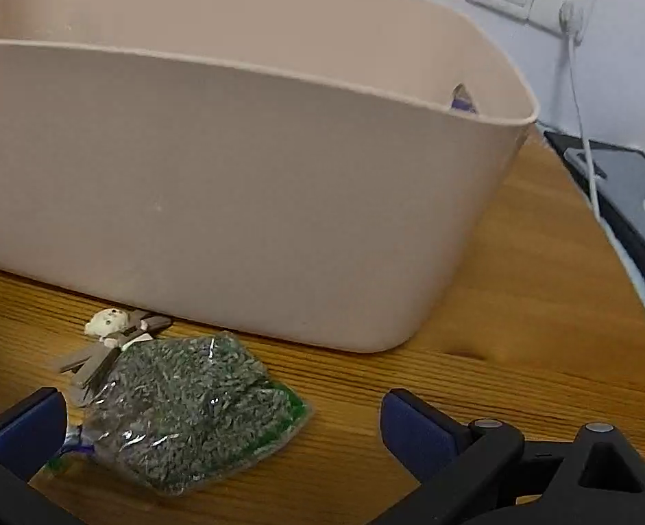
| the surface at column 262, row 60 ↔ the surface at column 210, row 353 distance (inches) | 9 |
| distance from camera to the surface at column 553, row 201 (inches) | 15 |
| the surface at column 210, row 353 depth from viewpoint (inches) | 6 |
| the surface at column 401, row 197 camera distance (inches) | 6 |
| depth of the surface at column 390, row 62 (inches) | 12 |
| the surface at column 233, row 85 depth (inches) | 5 |
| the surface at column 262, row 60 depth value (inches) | 12 |
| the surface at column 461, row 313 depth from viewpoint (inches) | 10 |
